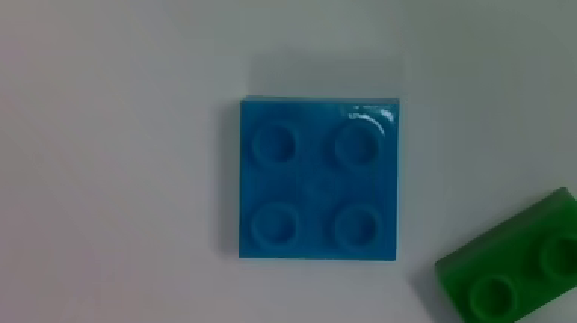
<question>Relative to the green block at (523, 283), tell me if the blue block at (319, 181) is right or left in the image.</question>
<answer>left</answer>
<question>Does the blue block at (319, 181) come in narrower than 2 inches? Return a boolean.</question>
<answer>true</answer>
